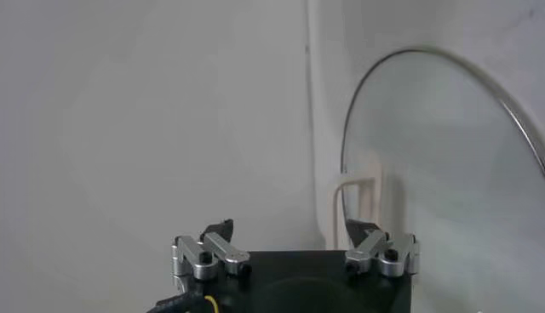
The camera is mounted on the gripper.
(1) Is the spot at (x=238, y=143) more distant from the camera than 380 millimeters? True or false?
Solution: True
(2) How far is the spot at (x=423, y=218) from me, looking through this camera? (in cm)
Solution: Approx. 22.9 centimeters
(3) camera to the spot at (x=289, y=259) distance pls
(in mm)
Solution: Approx. 169 millimeters
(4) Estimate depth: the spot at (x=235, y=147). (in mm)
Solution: Approx. 552 millimeters
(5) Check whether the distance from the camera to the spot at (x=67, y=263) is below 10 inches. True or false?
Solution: False
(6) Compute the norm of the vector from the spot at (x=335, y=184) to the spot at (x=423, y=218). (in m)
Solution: Approx. 0.191 meters
